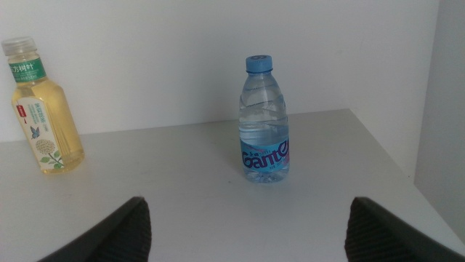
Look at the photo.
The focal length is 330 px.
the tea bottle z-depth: 47.9 centimeters
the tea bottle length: 20.7 centimeters
